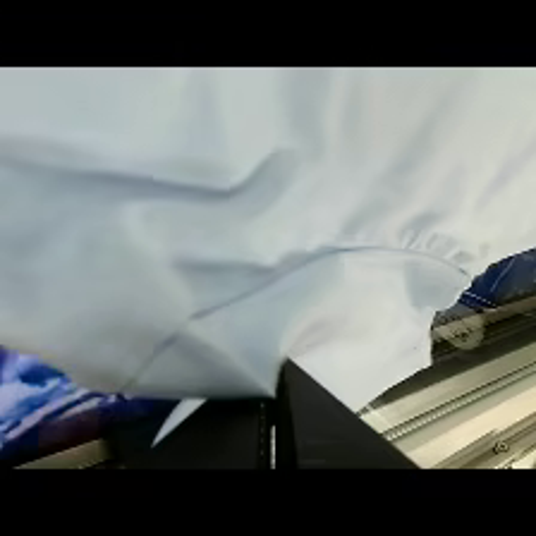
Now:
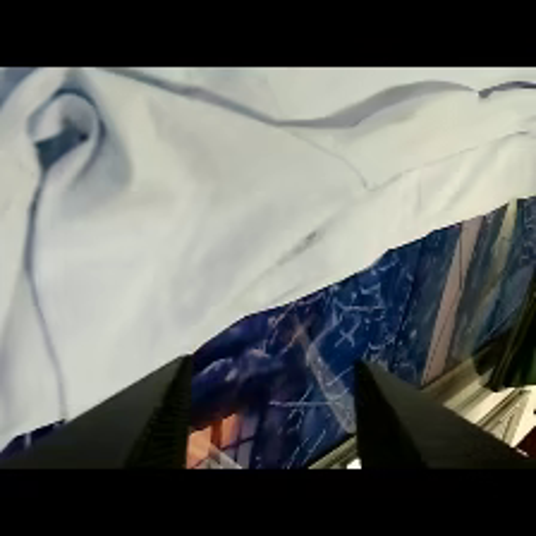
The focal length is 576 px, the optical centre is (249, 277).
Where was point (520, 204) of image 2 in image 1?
out of view
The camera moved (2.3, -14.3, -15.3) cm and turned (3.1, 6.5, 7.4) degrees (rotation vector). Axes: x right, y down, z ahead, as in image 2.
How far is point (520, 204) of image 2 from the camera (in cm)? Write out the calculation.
In image 1: out of view, so can't triangulate
Depth by eye ≈ 66.7 cm
